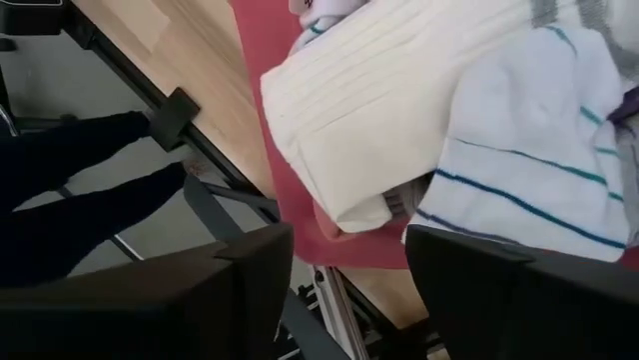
Q1. Compute the depth of the tray located at (265, 59) in camera coordinates. Report lengths in m. Digits only.
A1. 0.200

Q2. Compute the norm of the vector from the tray located at (265, 59) to the cream ribbed cloth located at (379, 111). Report lengths in m. Digits only.
A2. 0.087

Q3. Is pixel (233, 69) or is pixel (397, 116) the farther one from the camera?
A3. pixel (233, 69)

Q4. In this picture, how far from the camera is pixel (379, 72), in m? Digits only.
A4. 0.153

Q5. Would the cream ribbed cloth located at (379, 111) be more than 0.3 meters from the camera in this shot?
A5. No.

Q6. What is the depth value of pixel (437, 92), in m? Digits only.
A6. 0.150

